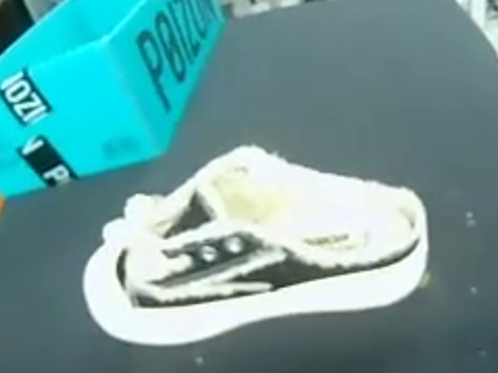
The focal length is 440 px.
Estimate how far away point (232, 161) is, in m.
0.272
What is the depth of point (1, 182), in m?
0.482
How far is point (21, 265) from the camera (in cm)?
41.3
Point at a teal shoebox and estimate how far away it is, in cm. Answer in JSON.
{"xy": [86, 96], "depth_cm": 40.4}
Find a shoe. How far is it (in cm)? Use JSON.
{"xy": [263, 238], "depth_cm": 24.5}
